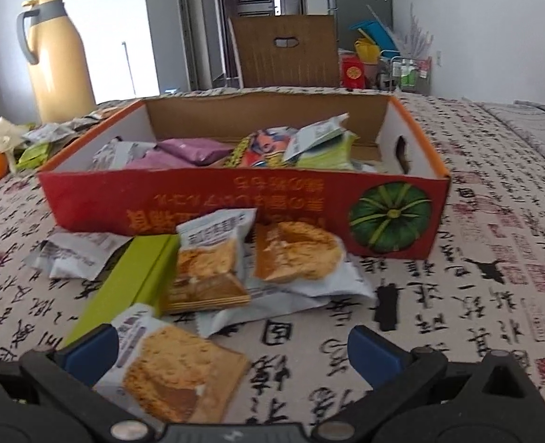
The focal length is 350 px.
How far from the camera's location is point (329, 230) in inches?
9.71

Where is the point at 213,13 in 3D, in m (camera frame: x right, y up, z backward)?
(-0.682, 2.714, -3.951)

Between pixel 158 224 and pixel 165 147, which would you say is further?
pixel 165 147

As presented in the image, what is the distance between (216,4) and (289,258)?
483.5cm

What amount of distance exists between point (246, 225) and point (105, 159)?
0.654 feet

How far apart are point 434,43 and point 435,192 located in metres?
1.997

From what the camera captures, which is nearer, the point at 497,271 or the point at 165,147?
the point at 497,271

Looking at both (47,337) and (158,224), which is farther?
(158,224)

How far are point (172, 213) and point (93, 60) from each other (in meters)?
3.033

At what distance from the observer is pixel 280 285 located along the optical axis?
0.652 feet

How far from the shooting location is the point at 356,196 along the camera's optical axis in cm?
22.7

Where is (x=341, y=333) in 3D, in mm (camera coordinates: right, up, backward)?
(42, -66, -200)

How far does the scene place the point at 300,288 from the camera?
20.0 cm

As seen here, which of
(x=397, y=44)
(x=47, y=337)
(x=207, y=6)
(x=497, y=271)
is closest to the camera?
(x=47, y=337)

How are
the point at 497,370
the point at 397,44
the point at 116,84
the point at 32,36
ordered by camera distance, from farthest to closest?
the point at 116,84, the point at 397,44, the point at 32,36, the point at 497,370

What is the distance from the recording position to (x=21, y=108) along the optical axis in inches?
109.32

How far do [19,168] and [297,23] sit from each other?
3.580 ft

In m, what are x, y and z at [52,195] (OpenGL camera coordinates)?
(-0.189, 0.026, -0.261)

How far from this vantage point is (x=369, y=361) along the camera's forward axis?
4.24 inches

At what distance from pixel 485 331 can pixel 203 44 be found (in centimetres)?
414.6

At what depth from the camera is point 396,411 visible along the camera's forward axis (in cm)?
6.2

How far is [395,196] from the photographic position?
0.223 meters

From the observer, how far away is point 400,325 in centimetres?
20.2
